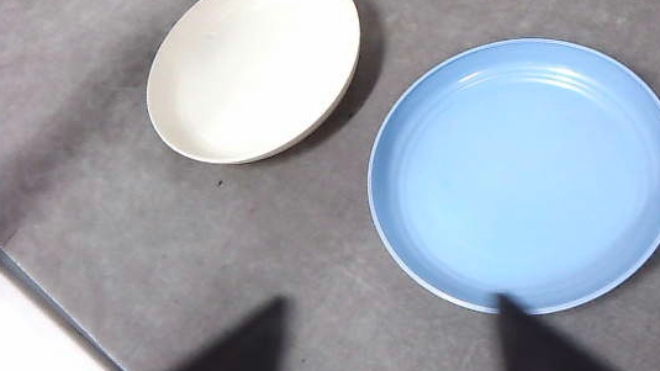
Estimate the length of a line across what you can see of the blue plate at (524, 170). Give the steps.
Physical size ≈ 18.7 cm
Opposite edges: (521, 303), (528, 39)
Apparent size = √((528 - 521)² + (303 - 39)²) = 264 px
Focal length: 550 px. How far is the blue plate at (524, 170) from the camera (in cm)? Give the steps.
Depth = focal length × physical size / apparent size = 550 × 18.7 / 264 = 39.0 cm
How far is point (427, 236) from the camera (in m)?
0.381
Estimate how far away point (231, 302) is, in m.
0.411
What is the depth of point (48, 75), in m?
0.578
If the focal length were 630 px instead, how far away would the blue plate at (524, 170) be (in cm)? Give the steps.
Depth = focal length × physical size / apparent size = 630 × 18.7 / 264 = 44.6 cm
